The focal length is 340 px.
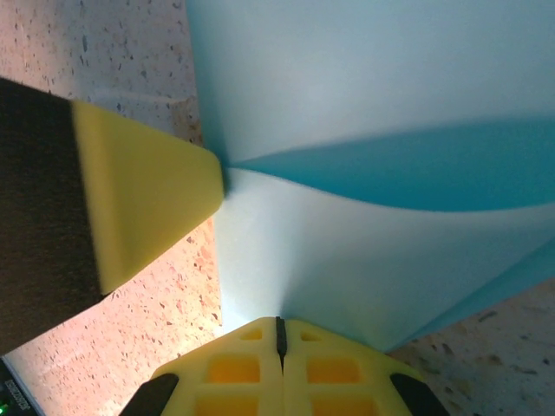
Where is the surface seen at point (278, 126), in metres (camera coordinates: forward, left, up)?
(0.081, 0.000, 0.020)

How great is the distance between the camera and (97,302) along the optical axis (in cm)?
6.1

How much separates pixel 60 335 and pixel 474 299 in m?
0.245

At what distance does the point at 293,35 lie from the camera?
0.243ft

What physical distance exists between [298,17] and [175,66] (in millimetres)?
43

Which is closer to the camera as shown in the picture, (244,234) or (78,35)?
(244,234)

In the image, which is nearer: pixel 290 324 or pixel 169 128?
pixel 290 324

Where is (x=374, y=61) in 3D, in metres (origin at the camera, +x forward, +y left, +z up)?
(0.065, -0.018, 0.029)

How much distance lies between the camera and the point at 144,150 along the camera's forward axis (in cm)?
6.6

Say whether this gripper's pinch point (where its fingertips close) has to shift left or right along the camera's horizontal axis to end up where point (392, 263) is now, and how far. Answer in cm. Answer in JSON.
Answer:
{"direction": "right", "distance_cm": 2.3}

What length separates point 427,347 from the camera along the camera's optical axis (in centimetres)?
7.1

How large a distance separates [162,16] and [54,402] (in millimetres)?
303

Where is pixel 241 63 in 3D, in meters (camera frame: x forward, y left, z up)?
(0.084, 0.009, 0.037)

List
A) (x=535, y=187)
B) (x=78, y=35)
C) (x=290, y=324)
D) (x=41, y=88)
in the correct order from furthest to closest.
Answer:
(x=41, y=88) > (x=78, y=35) > (x=290, y=324) > (x=535, y=187)

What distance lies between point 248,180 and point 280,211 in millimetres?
12

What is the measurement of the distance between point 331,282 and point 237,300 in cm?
3.5

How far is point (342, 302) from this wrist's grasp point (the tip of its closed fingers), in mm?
22

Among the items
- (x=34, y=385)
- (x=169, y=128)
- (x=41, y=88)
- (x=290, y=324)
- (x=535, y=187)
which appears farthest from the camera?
(x=34, y=385)

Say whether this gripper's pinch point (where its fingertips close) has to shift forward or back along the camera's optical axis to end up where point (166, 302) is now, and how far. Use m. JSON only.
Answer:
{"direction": "forward", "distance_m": 0.037}

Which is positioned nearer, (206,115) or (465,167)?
(465,167)

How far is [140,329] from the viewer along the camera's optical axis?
148 mm

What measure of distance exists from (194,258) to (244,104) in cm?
5.4

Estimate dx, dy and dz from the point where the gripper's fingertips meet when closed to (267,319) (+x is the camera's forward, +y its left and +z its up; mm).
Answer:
(-4, 4, 6)

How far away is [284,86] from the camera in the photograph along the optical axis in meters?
0.078

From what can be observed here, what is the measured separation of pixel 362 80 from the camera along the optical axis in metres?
0.067

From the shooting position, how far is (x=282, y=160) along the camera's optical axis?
8.3cm

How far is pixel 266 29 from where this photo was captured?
0.078m
